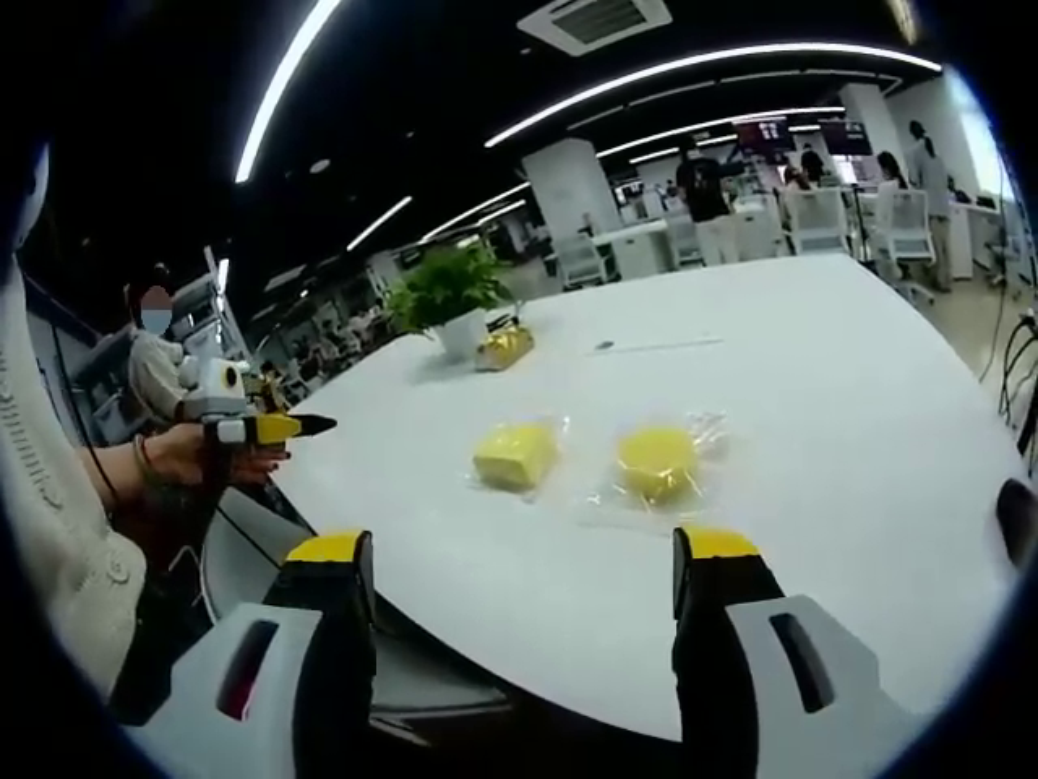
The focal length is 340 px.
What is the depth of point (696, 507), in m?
0.28
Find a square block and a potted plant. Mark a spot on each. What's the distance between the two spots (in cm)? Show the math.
Square block: at (516, 455), depth: about 39.9 cm
Potted plant: at (451, 297), depth: about 90.6 cm
Difference in the image plane: about 37.1 cm
Depth difference = 90.6 - 39.9 = 50.7 cm
Straight-line distance = sqrt(difference in the image plane^2 + depth difference^2) = sqrt(37.1^2 + 50.7^2) = 62.8 cm
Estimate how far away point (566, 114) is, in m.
3.98
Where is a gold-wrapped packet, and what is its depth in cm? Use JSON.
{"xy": [508, 343], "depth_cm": 81.9}
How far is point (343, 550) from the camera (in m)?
0.09
